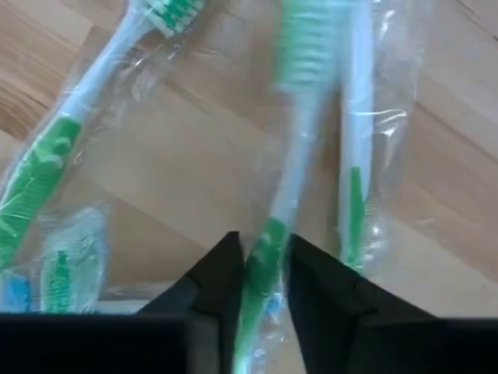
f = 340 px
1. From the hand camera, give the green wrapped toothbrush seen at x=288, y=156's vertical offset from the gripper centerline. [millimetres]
Should be 26 millimeters up.
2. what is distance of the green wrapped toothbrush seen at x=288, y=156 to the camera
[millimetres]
It's 112 millimeters away.
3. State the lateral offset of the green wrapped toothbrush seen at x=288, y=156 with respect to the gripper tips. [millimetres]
Should be 9 millimeters to the right.
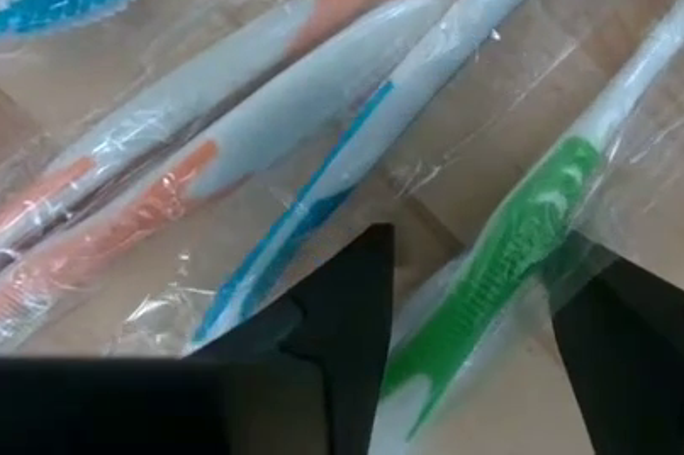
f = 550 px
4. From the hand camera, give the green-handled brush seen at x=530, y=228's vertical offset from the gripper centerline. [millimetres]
Should be 14 millimeters up.
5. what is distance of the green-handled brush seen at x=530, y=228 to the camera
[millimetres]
It's 88 millimeters away.
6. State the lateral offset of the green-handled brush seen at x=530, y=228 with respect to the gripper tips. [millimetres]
Should be 7 millimeters to the right.
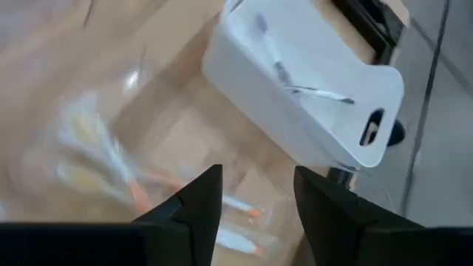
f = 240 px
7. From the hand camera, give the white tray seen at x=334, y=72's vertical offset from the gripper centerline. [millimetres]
Should be 22 millimeters up.
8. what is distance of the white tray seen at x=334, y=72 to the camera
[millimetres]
It's 298 millimeters away.
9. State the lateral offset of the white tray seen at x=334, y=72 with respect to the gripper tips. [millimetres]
Should be 110 millimeters to the right.
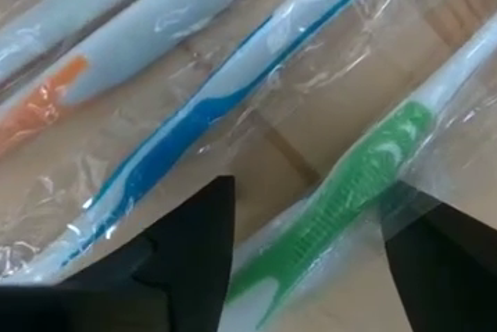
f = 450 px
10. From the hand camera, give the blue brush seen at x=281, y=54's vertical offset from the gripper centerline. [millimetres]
Should be 34 millimeters up.
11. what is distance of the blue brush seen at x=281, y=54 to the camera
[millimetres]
It's 100 millimeters away.
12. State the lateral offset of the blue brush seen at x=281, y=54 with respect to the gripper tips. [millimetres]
Should be 7 millimeters to the left.
